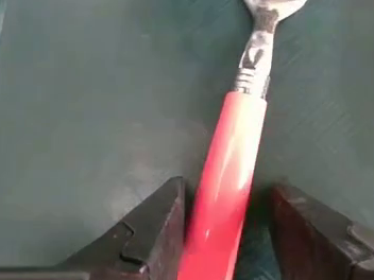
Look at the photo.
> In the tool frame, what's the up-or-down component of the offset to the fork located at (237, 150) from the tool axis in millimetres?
Just 18 mm up.
